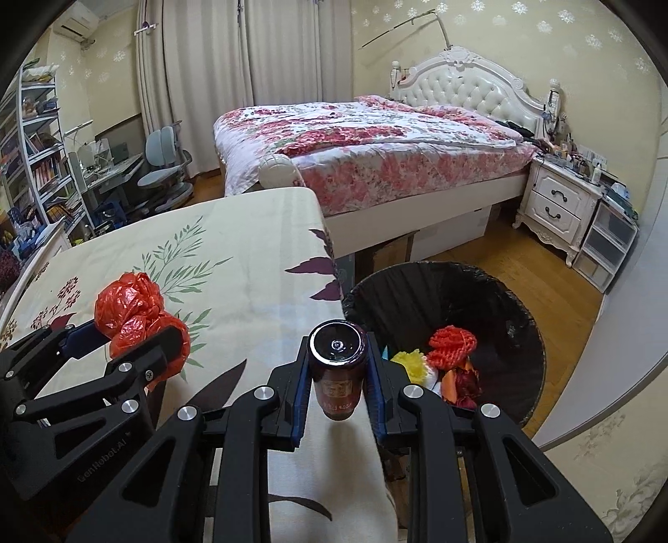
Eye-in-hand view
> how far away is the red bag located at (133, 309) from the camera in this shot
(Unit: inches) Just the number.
4.3
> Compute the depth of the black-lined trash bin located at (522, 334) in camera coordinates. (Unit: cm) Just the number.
27.5
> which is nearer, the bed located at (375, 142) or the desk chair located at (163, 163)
bed
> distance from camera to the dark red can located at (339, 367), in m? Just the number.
0.090
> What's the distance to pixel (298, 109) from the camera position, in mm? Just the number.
1754
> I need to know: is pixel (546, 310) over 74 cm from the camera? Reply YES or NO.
YES
